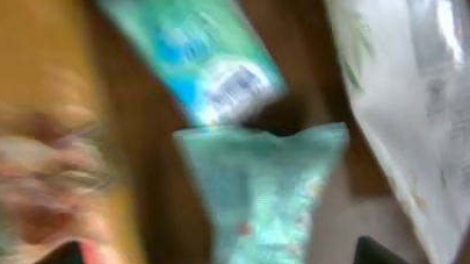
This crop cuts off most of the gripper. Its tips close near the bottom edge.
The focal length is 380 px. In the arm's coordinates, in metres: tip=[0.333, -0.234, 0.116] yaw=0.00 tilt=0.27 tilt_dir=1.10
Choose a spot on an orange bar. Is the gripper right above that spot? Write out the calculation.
Orange bar: pixel (1, 115)
Going straight down, the gripper lands at: (197, 154)
Error right in the picture ≈ -0.084 m
Error up in the picture ≈ 0.023 m
Picture right, in the arm's axes = (cos(yaw), sin(yaw)) = (cos(0.00), sin(0.00)) = (1.000, 0.000)
Picture up, in the arm's axes = (-sin(yaw), cos(yaw)) = (0.000, 1.000)
Move = error right × picture right + error up × picture up = -0.084 × (1.000, 0.000) + 0.023 × (0.000, 1.000) = (-0.084, 0.023) m
New position = tip + move = (0.333, -0.234) + (-0.084, 0.023) = (0.249, -0.211) m
Distance to move = √((-0.084)² + 0.023²) = 0.087 m
Lined up (within 0.02 m)? 0.087 ≥ 0.02, so no
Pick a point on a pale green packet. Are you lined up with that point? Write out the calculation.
Pale green packet: pixel (254, 220)
Going straight down, the gripper lands at: (197, 154)
Error right in the picture ≈ 0.026 m
Error up in the picture ≈ -0.029 m
Picture right, in the arm's axes = (cos(yaw), sin(yaw)) = (cos(0.00), sin(0.00)) = (1.000, 0.000)
Picture up, in the arm's axes = (-sin(yaw), cos(yaw)) = (0.000, 1.000)
Move = error right × picture right + error up × picture up = 0.026 × (1.000, 0.000) + (-0.029) × (0.000, 1.000) = (0.026, -0.029) m
New position = tip + move = (0.333, -0.234) + (0.026, -0.029) = (0.359, -0.263) m
Distance to move = √(0.026² + (-0.029)²) = 0.039 m
Lined up (within 0.02 m)? 0.039 ≥ 0.02, so no
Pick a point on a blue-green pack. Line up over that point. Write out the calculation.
Blue-green pack: pixel (192, 33)
Going straight down, the gripper lands at: (197, 154)
Error right in the picture ≈ -0.003 m
Error up in the picture ≈ 0.058 m
Picture right, in the arm's axes = (cos(yaw), sin(yaw)) = (cos(0.00), sin(0.00)) = (1.000, 0.000)
Picture up, in the arm's axes = (-sin(yaw), cos(yaw)) = (0.000, 1.000)
Move = error right × picture right + error up × picture up = -0.003 × (1.000, 0.000) + 0.058 × (0.000, 1.000) = (-0.003, 0.058) m
New position = tip + move = (0.333, -0.234) + (-0.003, 0.058) = (0.330, -0.176) m
Distance to move = √((-0.003)² + 0.058²) = 0.058 m
Lined up before the move (within 0.02 m)? 0.058 ≥ 0.02, so no
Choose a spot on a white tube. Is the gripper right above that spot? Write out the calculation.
White tube: pixel (419, 79)
Going straight down, the gripper lands at: (197, 154)
Error right in the picture ≈ 0.104 m
Error up in the picture ≈ 0.038 m
Picture right, in the arm's axes = (cos(yaw), sin(yaw)) = (cos(0.00), sin(0.00)) = (1.000, 0.000)
Picture up, in the arm's axes = (-sin(yaw), cos(yaw)) = (0.000, 1.000)
Move = error right × picture right + error up × picture up = 0.104 × (1.000, 0.000) + 0.038 × (0.000, 1.000) = (0.104, 0.038) m
New position = tip + move = (0.333, -0.234) + (0.104, 0.038) = (0.437, -0.196) m
Distance to move = √(0.104² + 0.038²) = 0.111 m
Lined up (within 0.02 m)? 0.111 ≥ 0.02, so no
